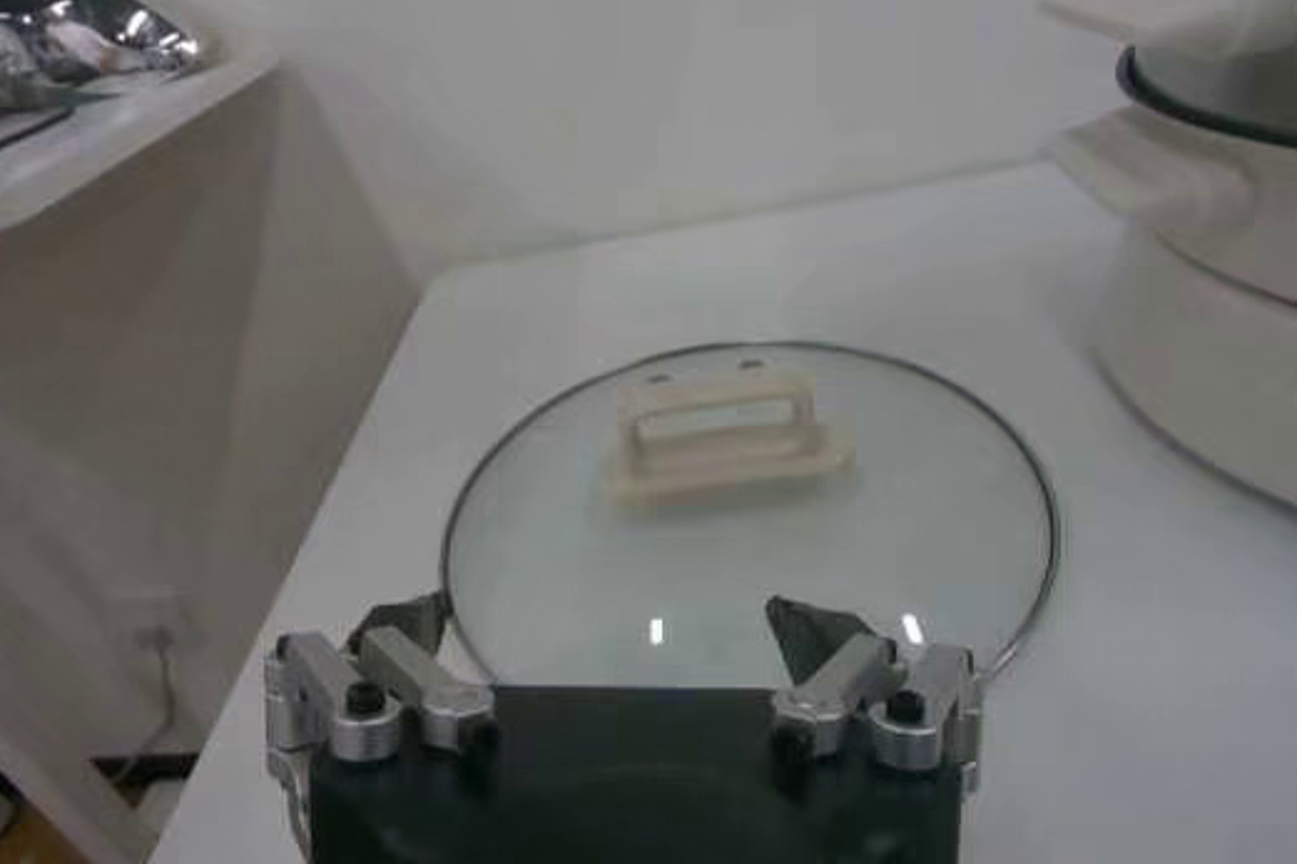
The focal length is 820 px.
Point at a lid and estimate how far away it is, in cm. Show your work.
Location: (730, 476)
Edge pixels: (454, 515), (1056, 515)
Apparent size = 1056 - 454 = 602 px
Physical size ~ 28.2 cm
Depth = focal length * physical size / apparent size = 820 * 28.2 / 602 = 38.4 cm
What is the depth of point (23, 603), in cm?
102.7
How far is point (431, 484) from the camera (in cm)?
46.5
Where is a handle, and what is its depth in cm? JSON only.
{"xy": [1178, 187], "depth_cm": 29.0}
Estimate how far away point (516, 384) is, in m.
0.533
